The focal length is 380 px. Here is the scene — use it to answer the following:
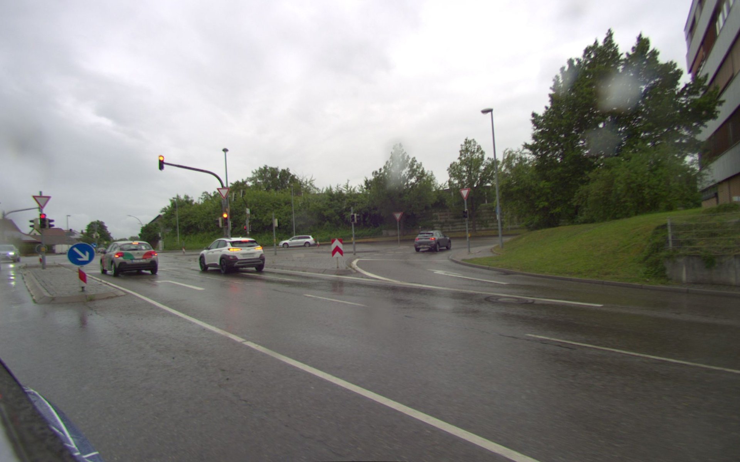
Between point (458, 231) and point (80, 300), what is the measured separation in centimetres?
5202

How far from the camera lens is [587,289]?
40.4 ft

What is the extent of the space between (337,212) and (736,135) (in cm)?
4433

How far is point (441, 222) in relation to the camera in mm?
57129

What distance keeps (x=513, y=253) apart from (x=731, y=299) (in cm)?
944

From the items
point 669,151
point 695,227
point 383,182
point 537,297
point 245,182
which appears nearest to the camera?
point 537,297

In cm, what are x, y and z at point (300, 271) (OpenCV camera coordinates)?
(-280, 178, 1694)

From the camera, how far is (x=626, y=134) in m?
19.8

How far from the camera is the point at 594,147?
19.2 metres

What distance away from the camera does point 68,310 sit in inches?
368

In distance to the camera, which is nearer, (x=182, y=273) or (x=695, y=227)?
(x=695, y=227)

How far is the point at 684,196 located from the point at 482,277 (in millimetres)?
9676

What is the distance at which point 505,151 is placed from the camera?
2352 centimetres

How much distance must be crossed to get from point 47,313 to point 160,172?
17.4 meters

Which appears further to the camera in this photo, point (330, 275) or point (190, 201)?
point (190, 201)

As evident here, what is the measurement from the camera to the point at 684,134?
60.8ft

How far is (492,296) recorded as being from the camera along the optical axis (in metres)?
9.71

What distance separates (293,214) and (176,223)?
67.7 ft

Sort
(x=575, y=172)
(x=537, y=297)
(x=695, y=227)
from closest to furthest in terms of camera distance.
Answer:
(x=537, y=297), (x=695, y=227), (x=575, y=172)

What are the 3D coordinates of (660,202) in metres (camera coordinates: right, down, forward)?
(12.42, -1.10, 16.13)

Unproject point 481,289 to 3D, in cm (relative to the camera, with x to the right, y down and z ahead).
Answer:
(334, 166, 1089)

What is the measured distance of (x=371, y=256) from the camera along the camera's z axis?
26.2m

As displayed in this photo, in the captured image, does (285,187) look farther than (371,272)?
Yes
